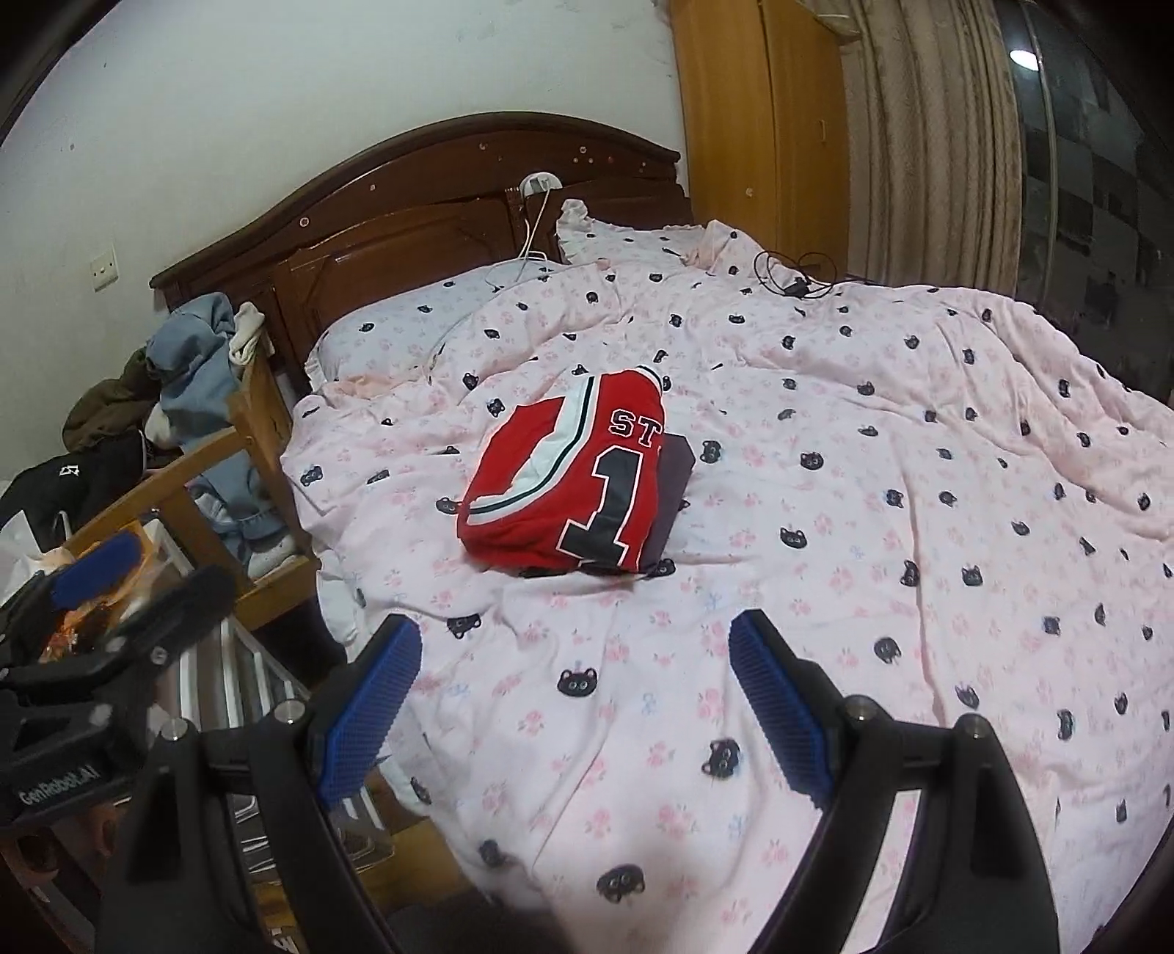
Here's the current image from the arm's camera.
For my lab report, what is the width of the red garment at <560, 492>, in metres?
Around 0.177 metres across.
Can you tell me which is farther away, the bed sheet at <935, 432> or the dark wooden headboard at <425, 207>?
The dark wooden headboard is the farther one.
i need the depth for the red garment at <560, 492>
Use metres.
About 0.397 metres.
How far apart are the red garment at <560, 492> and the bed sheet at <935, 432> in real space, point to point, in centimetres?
It comes to 61.2 centimetres.
